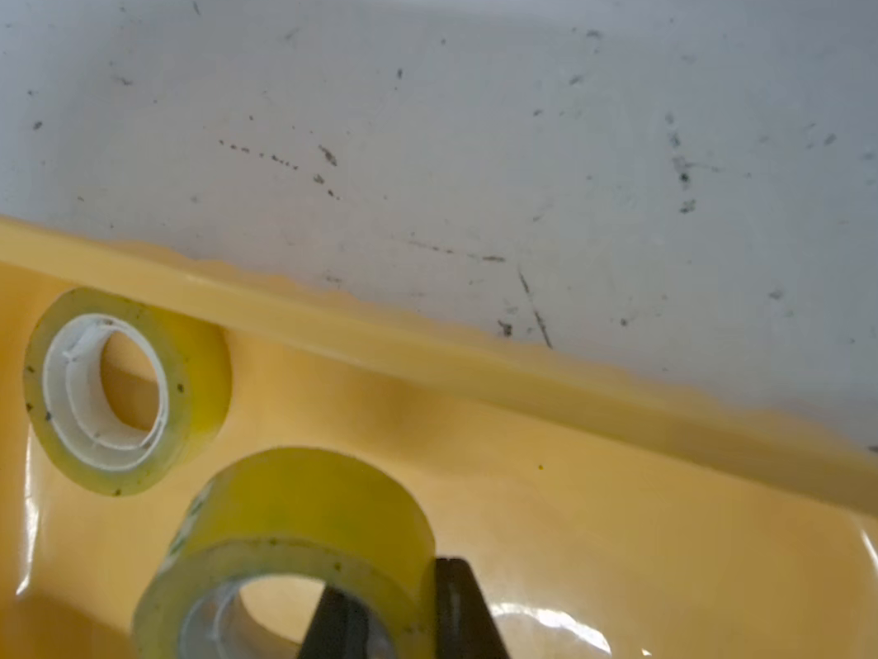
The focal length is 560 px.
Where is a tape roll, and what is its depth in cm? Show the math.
Position in the image: (112, 455)
Edge pixels: (23, 368), (219, 426)
Size in pixels = sqrt((219 - 23)^2 + (426 - 368)^2) = 204 px
Real size ≈ 5.1 cm
Depth = focal length * real size / size in pixels = 560 * 5.1 / 204 = 14.0 cm
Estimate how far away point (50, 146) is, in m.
0.156
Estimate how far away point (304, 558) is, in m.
0.077
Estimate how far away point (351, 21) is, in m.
0.134
